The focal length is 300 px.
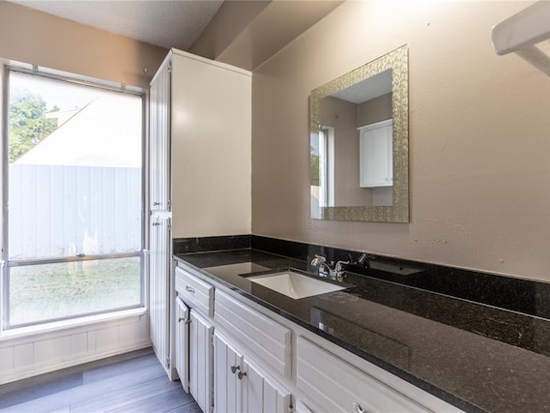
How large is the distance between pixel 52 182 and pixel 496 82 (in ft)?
9.08

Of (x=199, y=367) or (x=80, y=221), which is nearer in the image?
(x=199, y=367)

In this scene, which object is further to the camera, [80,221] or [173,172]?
[80,221]

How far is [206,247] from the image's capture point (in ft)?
6.85

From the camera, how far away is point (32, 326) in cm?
218

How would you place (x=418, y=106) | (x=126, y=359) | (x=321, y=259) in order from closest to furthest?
1. (x=418, y=106)
2. (x=321, y=259)
3. (x=126, y=359)

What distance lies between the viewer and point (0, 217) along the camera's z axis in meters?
2.03

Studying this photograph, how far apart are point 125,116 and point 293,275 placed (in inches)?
81.5

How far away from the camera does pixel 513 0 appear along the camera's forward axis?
930 millimetres

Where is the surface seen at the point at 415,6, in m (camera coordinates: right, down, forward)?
(0.57, -0.82, 1.22)

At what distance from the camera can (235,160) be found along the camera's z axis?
2244 mm

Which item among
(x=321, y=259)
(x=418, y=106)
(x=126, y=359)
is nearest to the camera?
(x=418, y=106)

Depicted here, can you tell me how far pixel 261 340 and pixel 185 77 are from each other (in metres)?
1.74

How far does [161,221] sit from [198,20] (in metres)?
1.54

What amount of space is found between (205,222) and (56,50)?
5.66 feet

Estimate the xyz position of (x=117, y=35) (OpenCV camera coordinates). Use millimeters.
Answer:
(-1300, -1410, 2414)

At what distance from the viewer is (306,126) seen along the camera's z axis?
5.84 ft

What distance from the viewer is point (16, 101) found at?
2.14 m

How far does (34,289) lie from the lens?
222cm

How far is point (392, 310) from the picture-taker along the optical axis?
3.05ft

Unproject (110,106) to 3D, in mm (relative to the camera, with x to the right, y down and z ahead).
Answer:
(-1395, -844, 2483)

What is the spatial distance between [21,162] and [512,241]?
2.92 m
